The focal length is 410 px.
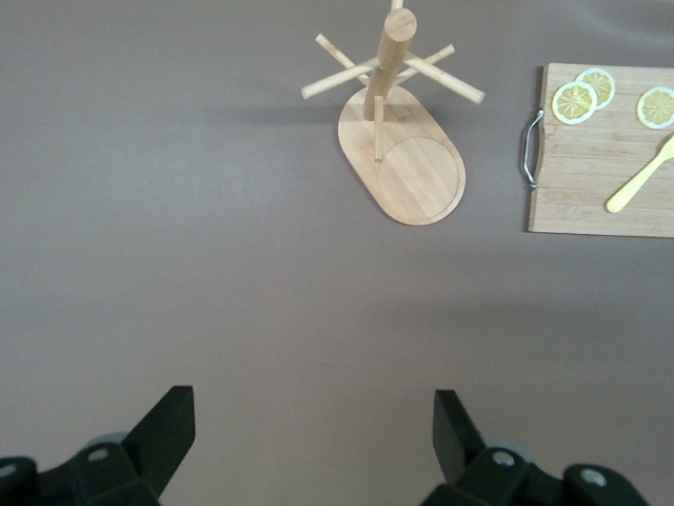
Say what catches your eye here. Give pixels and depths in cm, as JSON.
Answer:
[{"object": "mug tree", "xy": [407, 159], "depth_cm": 59.4}]

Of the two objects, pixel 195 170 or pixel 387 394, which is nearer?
pixel 195 170

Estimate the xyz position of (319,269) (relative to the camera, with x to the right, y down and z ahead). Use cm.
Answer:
(-3.1, 1.8, 61.9)

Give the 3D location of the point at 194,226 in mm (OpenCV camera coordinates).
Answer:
(-219, -47, 610)

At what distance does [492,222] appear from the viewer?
2.011 feet

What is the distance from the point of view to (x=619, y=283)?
24.57 inches

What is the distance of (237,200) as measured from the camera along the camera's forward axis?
0.606 metres

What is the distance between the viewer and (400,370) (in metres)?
0.638

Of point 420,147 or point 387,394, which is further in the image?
point 387,394

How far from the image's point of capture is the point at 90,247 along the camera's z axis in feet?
2.008

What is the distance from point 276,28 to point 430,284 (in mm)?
434

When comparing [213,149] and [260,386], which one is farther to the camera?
[260,386]

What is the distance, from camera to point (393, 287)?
2.044 feet

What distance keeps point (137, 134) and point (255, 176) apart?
7.18 inches

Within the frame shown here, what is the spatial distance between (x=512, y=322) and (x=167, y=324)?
53.2 cm

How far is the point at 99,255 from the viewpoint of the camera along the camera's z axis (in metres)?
0.614

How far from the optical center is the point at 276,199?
60.6 cm

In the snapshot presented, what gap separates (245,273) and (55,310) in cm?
30.1
